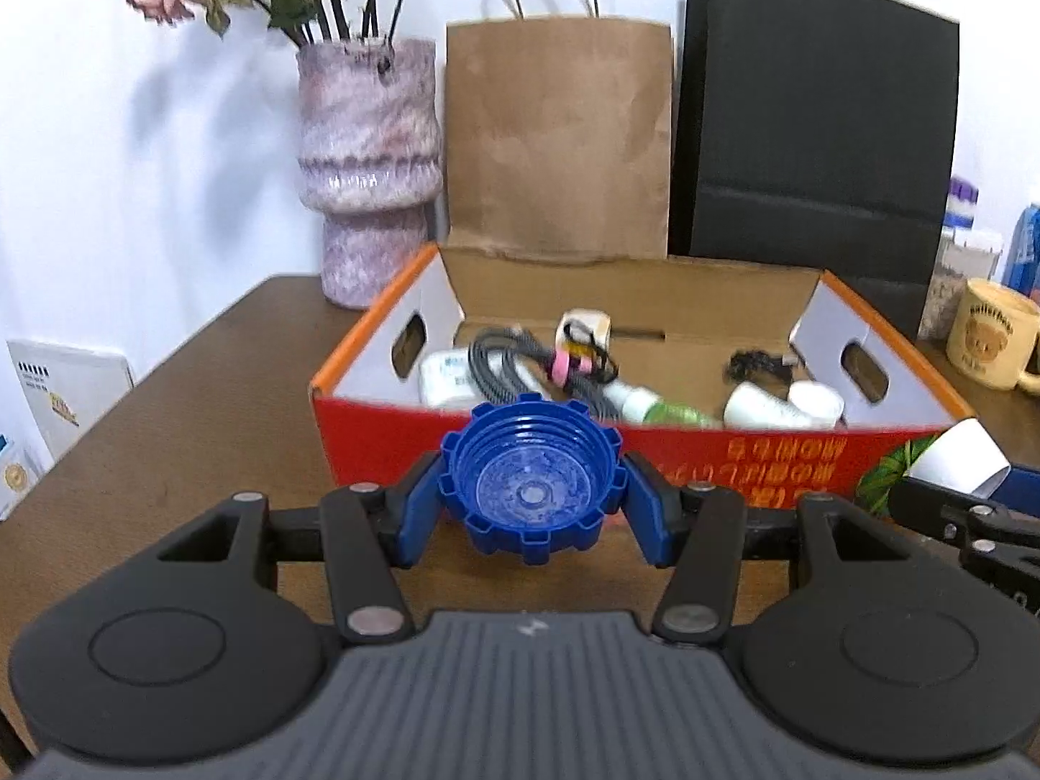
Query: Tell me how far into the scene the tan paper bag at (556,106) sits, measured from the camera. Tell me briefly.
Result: The tan paper bag at (556,106) sits about 43.5 cm away.
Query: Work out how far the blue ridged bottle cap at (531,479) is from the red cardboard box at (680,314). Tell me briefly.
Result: Roughly 31.1 cm in a straight line.
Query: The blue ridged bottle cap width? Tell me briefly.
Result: About 4.8 cm across.
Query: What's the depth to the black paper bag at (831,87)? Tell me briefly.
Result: Maybe 36.0 cm.
